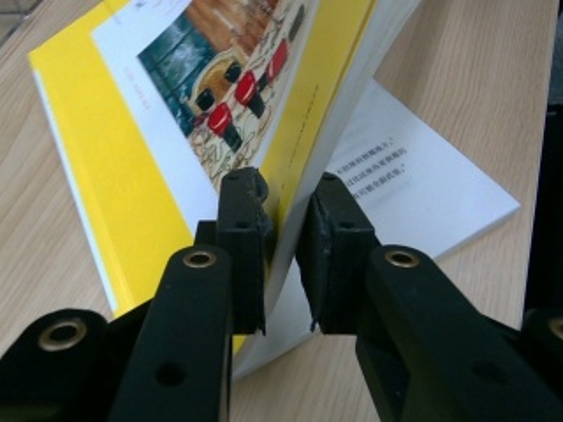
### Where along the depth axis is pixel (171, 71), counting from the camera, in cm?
~19.8 cm

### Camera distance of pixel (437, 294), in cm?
~6.5 cm

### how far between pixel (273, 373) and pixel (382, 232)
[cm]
~6.7 cm

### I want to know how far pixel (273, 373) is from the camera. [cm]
~13.0 cm

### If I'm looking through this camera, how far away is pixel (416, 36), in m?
~0.209 m

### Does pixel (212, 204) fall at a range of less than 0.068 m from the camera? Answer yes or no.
no

